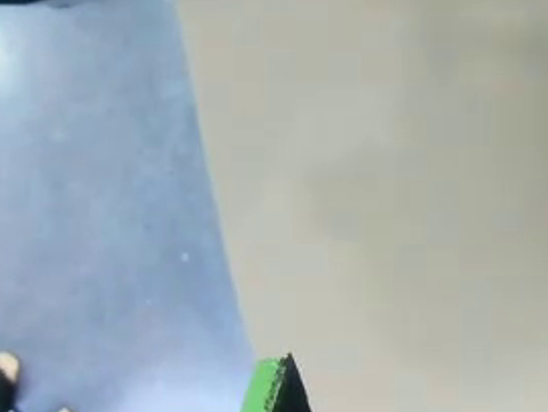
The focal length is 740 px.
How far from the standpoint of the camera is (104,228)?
1589 mm

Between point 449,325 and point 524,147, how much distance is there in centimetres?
10.9

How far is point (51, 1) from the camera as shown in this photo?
4.676 feet

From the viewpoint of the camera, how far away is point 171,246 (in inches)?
60.60

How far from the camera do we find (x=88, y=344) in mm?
1730

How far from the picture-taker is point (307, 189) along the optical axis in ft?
1.293

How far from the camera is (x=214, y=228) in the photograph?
1.487 meters

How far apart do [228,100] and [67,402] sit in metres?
1.632

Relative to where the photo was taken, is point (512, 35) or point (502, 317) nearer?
point (512, 35)

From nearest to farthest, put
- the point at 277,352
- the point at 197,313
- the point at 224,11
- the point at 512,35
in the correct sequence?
the point at 512,35
the point at 224,11
the point at 277,352
the point at 197,313

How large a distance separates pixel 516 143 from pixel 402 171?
0.197 feet

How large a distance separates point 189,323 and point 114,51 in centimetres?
59.5

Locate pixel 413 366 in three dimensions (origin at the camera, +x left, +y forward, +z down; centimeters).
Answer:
(-7.7, 40.9, 9.2)

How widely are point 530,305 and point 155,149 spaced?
1.174 metres

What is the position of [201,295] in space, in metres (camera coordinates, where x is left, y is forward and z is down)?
(0.155, 1.553, 0.188)

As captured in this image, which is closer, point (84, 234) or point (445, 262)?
point (445, 262)

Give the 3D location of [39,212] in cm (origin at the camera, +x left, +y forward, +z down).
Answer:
(54.1, 164.3, 1.9)

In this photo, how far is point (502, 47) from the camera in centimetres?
33.7

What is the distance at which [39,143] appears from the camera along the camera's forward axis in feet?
5.177

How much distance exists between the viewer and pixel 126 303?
1637 millimetres

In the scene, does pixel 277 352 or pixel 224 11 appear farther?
pixel 277 352

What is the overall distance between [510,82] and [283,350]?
0.204 metres

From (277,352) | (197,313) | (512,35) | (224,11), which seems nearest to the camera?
(512,35)
